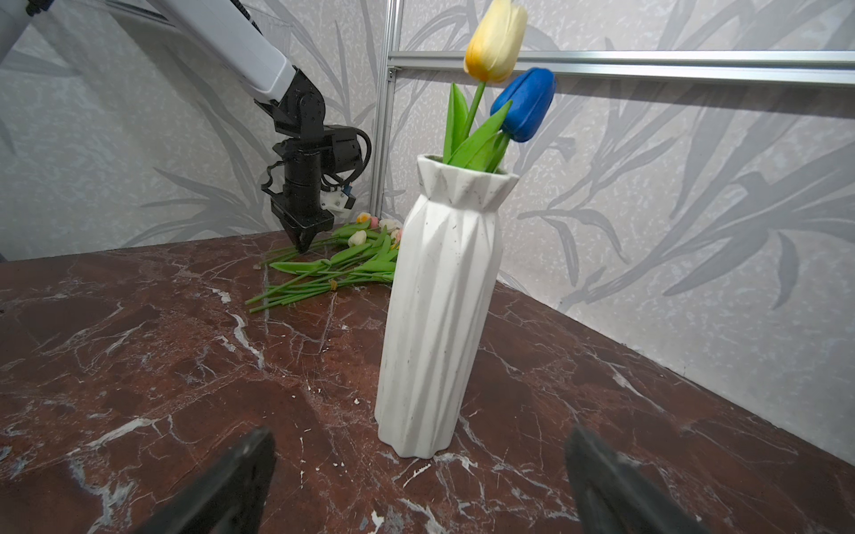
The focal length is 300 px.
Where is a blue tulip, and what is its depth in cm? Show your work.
Pixel: (530, 91)
Opposite edges: (509, 85), (544, 117)
Apparent span = sqrt((544 - 509)^2 + (117 - 85)^2) = 47 px
True span: about 2.9 cm
Depth = focal length * true span / apparent span = 300 * 2.9 / 47 = 18.5 cm
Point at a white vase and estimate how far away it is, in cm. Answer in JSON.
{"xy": [449, 256], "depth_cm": 20.1}
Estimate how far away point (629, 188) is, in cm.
50.2
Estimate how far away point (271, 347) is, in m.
0.370
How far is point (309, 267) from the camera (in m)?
0.523
